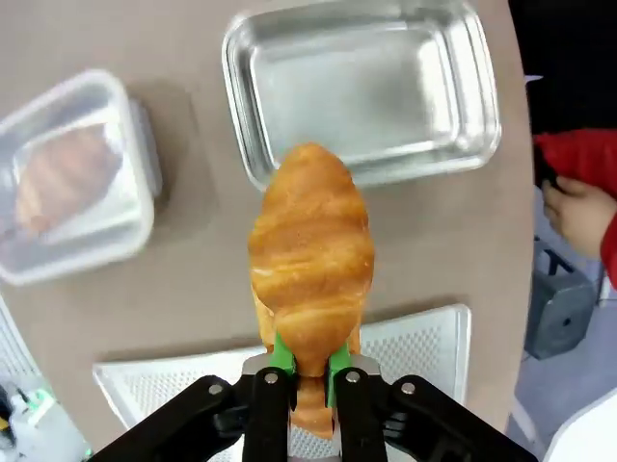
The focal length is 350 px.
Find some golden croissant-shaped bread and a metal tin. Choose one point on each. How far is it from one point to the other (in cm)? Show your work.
Golden croissant-shaped bread: at (311, 252), depth ≈ 11.5 cm
Metal tin: at (384, 82), depth ≈ 25.6 cm
Offset across the image ≈ 14.3 cm
Depth offset = 25.6 - 11.5 = 14.1 cm
Total distance = √(offset across the image² + depth offset²) = √(14.3² + 14.1²) = 20.1 cm
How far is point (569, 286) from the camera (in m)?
0.88
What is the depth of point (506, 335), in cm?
33.8
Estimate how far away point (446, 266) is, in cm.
30.9
